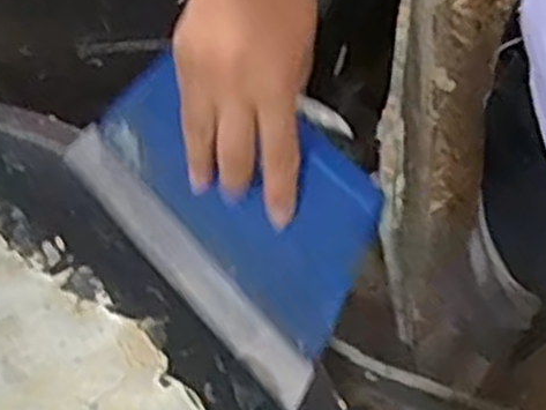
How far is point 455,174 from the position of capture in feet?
4.256

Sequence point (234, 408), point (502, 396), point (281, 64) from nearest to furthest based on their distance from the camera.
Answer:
point (281, 64)
point (234, 408)
point (502, 396)

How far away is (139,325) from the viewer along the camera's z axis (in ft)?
1.684

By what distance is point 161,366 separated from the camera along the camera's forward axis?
49.9 cm

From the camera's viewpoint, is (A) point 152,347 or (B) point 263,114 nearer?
(B) point 263,114

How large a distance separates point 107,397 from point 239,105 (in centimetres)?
17.7

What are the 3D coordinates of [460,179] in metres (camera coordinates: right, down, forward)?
(0.265, -0.036, 1.300)

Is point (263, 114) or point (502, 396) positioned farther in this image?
point (502, 396)

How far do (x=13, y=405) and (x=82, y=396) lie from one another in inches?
1.47

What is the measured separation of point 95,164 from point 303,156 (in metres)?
0.145

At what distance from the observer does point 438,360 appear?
121.8cm

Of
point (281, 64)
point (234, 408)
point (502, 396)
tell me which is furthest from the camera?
point (502, 396)

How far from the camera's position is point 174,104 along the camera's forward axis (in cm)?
50.8

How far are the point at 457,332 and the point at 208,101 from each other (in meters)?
0.854

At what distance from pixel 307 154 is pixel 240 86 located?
49 mm

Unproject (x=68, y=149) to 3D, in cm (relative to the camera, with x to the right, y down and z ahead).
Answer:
(-11.9, -3.3, 54.8)

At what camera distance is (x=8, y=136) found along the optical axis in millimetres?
566

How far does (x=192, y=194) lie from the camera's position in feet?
1.649

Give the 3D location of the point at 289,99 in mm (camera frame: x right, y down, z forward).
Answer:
(8, -50, 436)

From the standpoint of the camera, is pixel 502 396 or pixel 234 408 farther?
pixel 502 396

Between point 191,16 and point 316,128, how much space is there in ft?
0.265

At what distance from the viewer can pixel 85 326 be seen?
1.691 feet

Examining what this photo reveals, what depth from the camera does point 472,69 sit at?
1.329 meters
